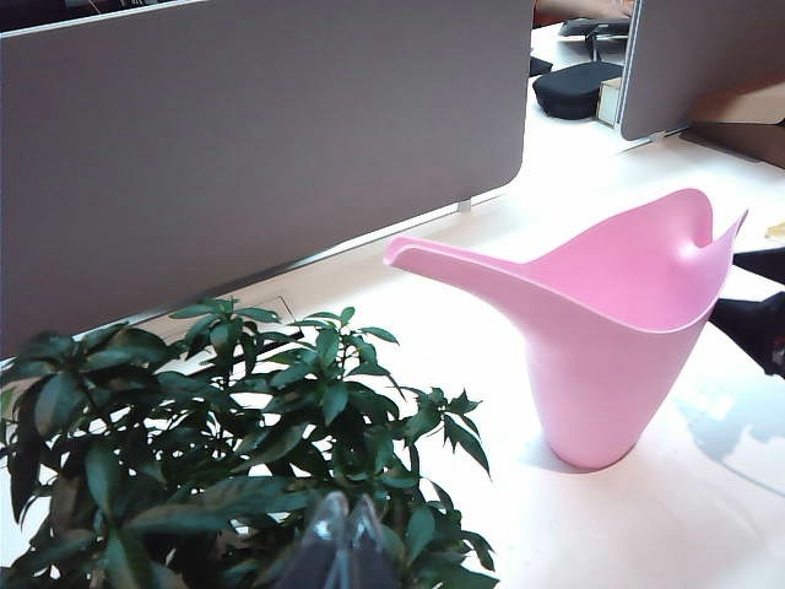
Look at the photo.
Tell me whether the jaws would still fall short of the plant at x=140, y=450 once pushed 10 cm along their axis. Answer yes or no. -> No.
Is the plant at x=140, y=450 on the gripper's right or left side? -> Left for the plant at x=140, y=450.
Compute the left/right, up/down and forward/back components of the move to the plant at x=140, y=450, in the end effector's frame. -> Go 8.0 cm to the left, 5.8 cm down and 7.4 cm forward.
